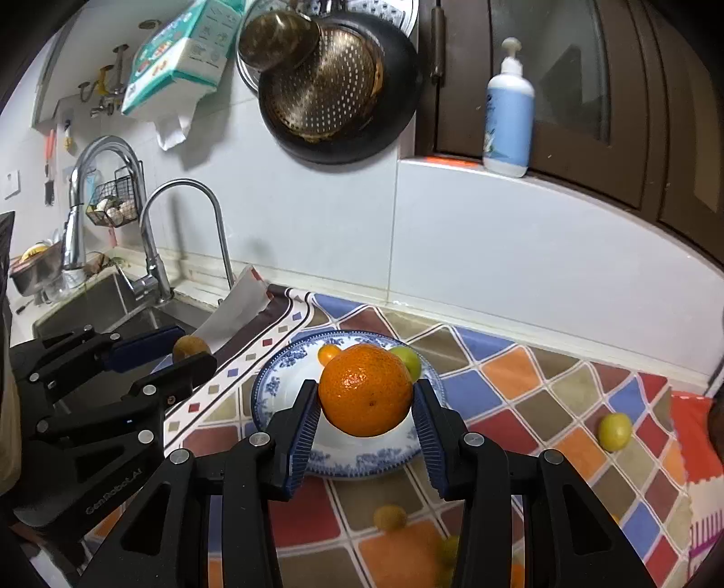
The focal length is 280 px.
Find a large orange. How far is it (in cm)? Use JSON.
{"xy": [365, 384], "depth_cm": 10.9}
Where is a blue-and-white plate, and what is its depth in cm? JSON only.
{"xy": [340, 454], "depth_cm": 24.1}
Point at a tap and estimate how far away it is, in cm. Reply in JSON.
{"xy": [154, 280], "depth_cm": 47.2}
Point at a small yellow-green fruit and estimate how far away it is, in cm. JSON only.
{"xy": [390, 517], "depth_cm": 17.7}
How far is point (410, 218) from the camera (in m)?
0.34
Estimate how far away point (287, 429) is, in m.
0.09
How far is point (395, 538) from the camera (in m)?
0.18
